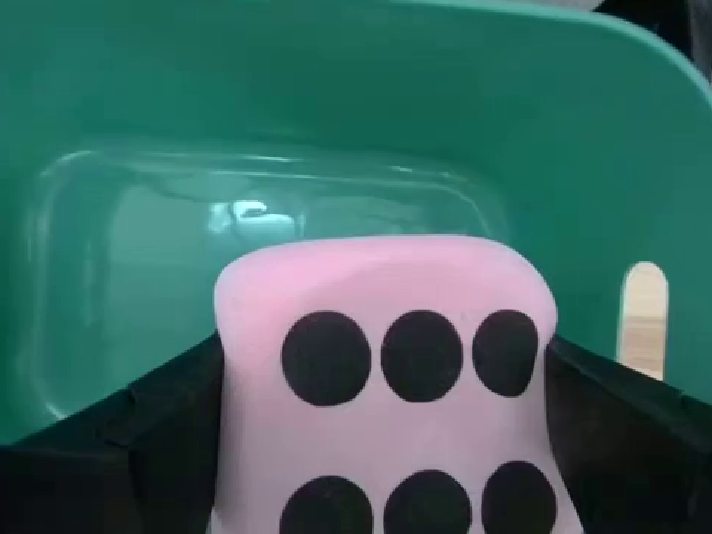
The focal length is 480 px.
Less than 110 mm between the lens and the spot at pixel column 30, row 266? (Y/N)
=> N.
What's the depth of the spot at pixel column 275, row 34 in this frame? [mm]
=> 146 mm.
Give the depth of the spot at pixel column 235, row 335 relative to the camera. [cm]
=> 8.9 cm.
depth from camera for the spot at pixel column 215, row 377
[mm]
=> 85 mm.
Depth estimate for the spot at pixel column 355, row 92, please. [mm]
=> 179 mm.
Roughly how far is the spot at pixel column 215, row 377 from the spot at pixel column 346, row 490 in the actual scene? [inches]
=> 1.2 in.
